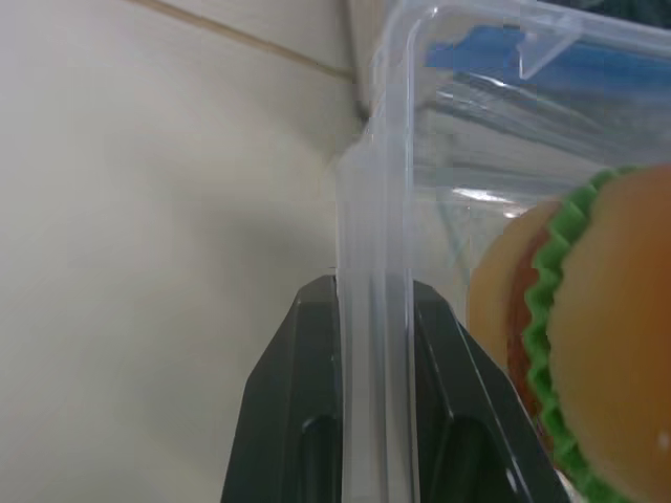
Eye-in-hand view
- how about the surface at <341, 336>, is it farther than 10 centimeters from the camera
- No.
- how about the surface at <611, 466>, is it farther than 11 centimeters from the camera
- No.
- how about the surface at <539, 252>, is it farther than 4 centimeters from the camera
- Yes.
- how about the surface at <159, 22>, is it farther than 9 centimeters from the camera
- Yes.
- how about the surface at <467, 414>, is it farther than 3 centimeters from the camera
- Yes.
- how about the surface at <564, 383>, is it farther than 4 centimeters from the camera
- Yes.
